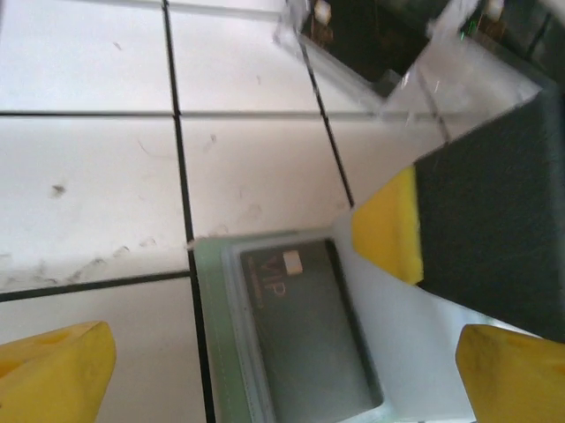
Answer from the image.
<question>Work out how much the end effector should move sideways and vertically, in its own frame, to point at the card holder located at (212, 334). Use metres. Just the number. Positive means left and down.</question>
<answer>(0.034, 0.052)</answer>
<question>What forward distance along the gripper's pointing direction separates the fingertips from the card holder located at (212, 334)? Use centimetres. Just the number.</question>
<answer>5.3</answer>
